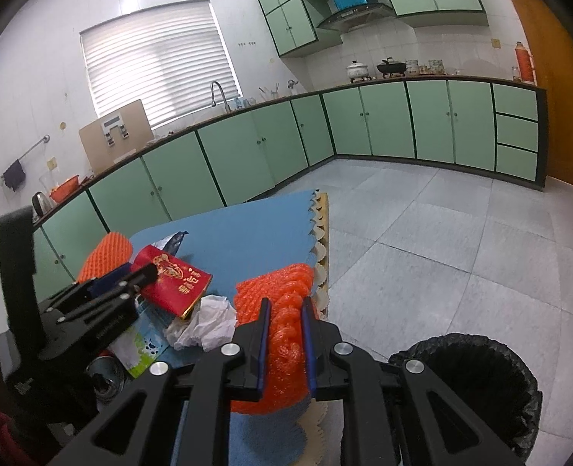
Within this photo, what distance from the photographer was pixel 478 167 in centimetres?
129.9

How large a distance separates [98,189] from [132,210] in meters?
0.29

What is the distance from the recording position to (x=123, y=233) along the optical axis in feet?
4.30

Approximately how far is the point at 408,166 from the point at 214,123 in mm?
1593

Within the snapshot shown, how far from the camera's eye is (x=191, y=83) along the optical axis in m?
1.77

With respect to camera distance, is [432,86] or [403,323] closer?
[403,323]

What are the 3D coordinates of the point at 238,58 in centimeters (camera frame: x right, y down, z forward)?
(-50.9, -186.2, 196.4)

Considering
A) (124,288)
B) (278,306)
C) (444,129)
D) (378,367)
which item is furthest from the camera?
(444,129)

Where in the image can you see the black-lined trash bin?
(472, 370)

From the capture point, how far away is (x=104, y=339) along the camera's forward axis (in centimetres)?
9.5

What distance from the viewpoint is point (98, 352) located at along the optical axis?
0.290ft

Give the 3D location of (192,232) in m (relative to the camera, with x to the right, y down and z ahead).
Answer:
(-0.192, -0.003, 0.457)

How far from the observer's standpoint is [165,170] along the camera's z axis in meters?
1.41

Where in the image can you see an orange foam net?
(281, 316)

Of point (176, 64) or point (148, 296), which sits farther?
point (176, 64)

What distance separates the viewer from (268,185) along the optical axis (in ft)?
6.38

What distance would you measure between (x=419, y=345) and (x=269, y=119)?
1906 millimetres

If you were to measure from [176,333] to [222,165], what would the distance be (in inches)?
64.63

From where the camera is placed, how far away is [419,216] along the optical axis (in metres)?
1.14
